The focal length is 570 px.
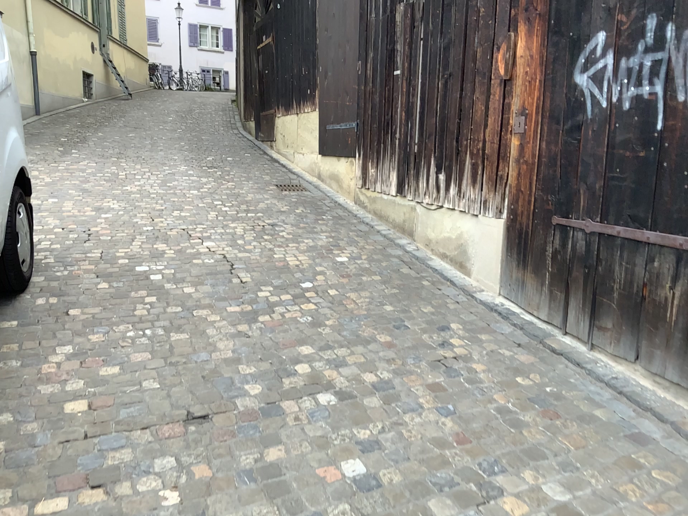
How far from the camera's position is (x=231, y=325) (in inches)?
135

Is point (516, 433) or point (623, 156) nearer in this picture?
point (516, 433)

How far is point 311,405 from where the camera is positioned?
8.52ft

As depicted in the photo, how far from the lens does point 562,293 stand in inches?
134

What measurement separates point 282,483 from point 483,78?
10.3 ft

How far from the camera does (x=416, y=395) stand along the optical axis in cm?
272

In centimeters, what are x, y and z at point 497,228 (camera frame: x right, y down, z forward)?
(112, -21, 403)

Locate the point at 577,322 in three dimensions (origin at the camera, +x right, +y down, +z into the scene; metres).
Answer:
(1.37, 0.37, 3.29)

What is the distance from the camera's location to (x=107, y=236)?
4.93 m

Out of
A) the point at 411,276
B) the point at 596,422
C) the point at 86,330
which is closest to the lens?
the point at 596,422

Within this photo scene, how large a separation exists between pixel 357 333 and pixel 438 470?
1300mm

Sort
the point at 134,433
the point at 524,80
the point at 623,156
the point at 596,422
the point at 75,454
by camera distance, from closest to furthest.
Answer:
the point at 75,454, the point at 134,433, the point at 596,422, the point at 623,156, the point at 524,80

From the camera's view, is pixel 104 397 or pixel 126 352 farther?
pixel 126 352

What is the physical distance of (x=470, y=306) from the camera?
391 cm

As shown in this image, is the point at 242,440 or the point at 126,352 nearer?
the point at 242,440

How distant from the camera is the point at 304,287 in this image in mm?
4117

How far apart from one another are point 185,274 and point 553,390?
2646 millimetres

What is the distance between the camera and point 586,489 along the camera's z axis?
2.12 m

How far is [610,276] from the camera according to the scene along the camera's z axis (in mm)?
3029

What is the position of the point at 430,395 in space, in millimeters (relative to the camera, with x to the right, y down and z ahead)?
(437, 651, 2727)

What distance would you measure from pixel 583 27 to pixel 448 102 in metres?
1.51

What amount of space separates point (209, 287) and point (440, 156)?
218 cm

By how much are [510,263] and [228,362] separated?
2.02 m
